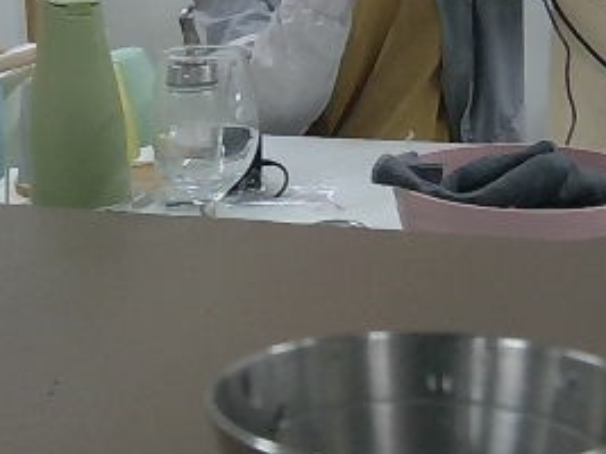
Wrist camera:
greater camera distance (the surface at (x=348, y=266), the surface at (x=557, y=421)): surface at (x=348, y=266)
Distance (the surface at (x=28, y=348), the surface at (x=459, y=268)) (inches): 9
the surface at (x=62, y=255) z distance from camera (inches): 23
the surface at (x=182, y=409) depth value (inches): 16
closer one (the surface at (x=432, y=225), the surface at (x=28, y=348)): surface at (x=28, y=348)
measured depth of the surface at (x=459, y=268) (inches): 22
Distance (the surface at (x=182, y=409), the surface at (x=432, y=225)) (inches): 13
